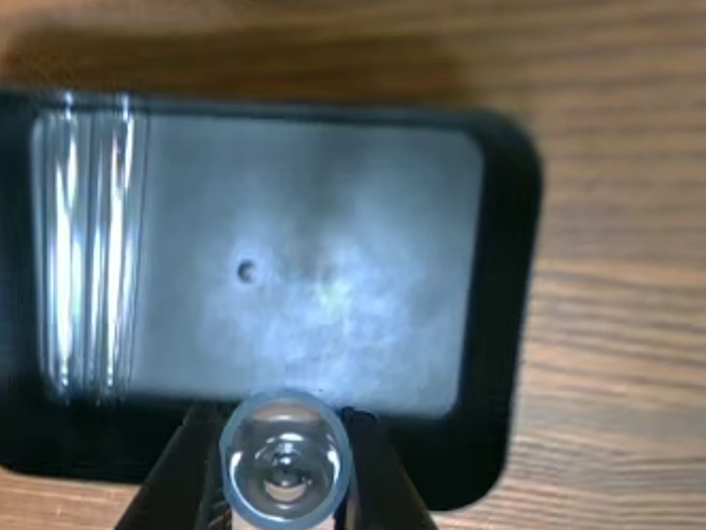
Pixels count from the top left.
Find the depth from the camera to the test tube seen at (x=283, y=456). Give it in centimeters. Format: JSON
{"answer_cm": 8.6}
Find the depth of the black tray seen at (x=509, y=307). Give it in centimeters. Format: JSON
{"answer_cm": 23.6}
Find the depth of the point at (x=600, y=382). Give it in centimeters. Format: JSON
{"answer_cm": 27.1}
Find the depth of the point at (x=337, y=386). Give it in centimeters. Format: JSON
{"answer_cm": 26.7}
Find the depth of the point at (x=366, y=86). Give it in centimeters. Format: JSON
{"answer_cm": 24.1}
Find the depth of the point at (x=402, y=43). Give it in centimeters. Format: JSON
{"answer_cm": 23.7}
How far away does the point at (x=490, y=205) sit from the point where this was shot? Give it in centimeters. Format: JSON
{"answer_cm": 24.8}
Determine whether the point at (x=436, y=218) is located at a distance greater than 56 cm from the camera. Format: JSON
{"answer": false}
